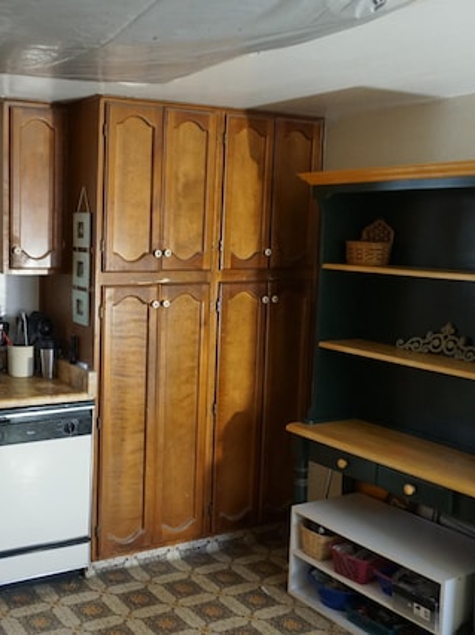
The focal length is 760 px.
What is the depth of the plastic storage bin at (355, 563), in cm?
306.8
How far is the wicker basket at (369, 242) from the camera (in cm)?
323.6
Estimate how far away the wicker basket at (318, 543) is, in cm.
322.1
